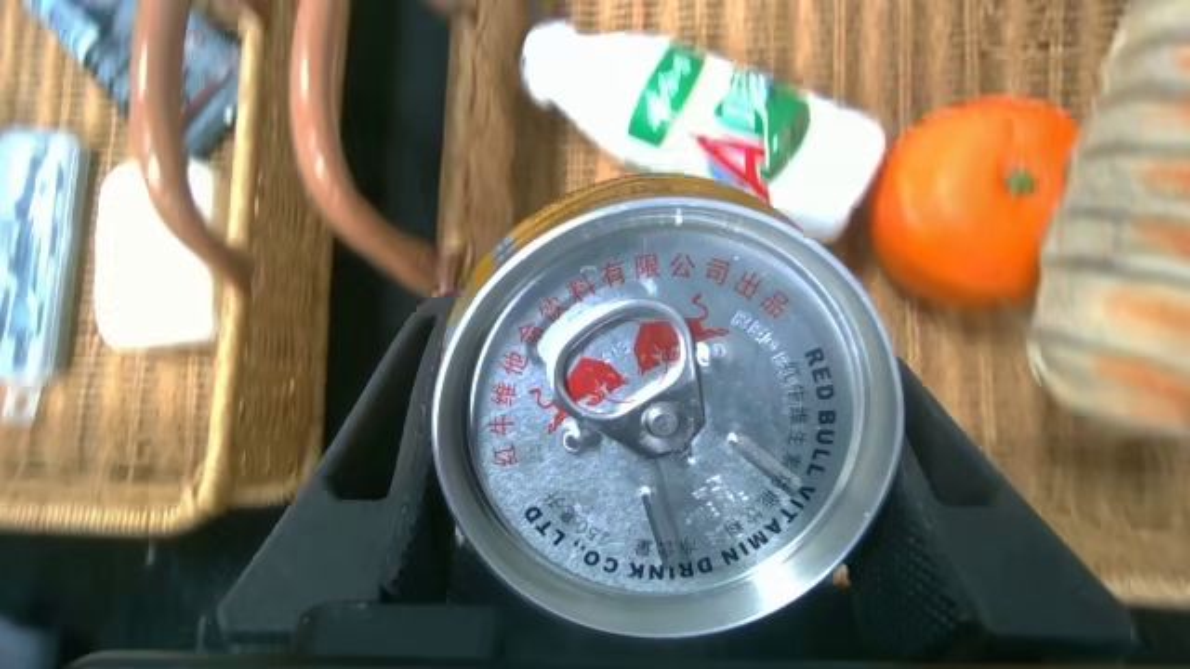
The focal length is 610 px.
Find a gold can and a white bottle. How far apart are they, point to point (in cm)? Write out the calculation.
Gold can: pixel (664, 413), depth ≈ 8.6 cm
White bottle: pixel (698, 127), depth ≈ 22.5 cm
Offset in the image plane ≈ 9.5 cm
Depth offset = 22.5 − 8.6 = 13.9 cm
Total distance = √(offset in the image plane² + depth offset²) = √(9.5² + 13.9²) = 16.8 cm
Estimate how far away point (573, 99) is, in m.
0.245
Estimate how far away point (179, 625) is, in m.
0.291
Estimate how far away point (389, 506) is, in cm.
8.2
